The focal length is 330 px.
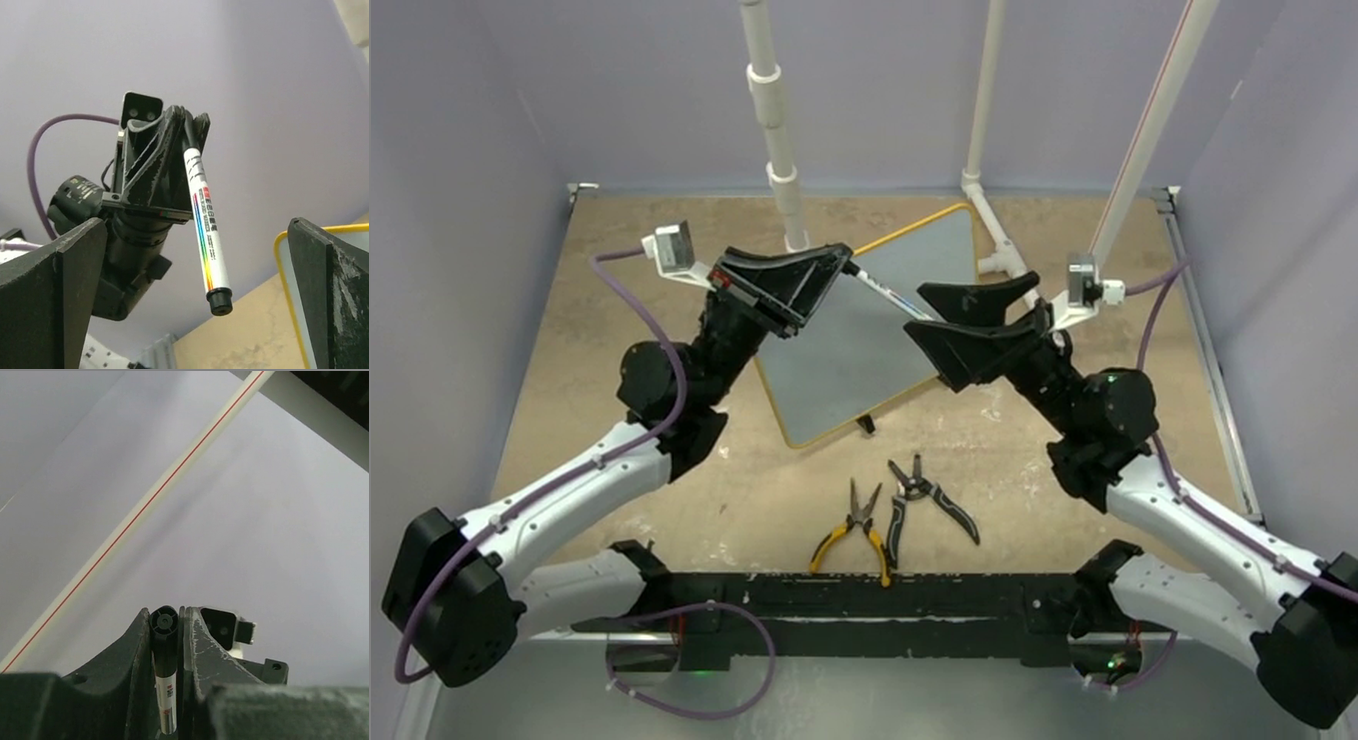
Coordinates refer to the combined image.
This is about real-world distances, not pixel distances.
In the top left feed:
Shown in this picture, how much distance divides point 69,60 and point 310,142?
59.0cm

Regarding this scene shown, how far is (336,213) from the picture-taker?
2.783 ft

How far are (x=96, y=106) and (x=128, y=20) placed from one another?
198 millimetres

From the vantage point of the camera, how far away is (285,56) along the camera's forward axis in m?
0.785

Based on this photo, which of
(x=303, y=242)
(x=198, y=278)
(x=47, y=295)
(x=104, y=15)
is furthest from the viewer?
(x=198, y=278)

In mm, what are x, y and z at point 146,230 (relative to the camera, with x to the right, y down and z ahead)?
(-34, 42, 306)

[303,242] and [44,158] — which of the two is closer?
[303,242]

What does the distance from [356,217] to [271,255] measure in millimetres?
253

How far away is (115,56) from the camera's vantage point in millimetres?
736

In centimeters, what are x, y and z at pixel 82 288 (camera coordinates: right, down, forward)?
(-3.5, 3.5, 11.4)

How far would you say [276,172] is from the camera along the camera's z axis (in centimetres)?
81.4

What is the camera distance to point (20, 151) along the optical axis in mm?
737

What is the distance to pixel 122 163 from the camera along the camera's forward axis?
29.4 centimetres

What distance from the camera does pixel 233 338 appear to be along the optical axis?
27.07 inches

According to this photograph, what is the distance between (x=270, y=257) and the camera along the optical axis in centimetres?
83.5

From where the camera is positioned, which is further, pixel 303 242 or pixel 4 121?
pixel 4 121

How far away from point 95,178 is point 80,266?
26.53 inches
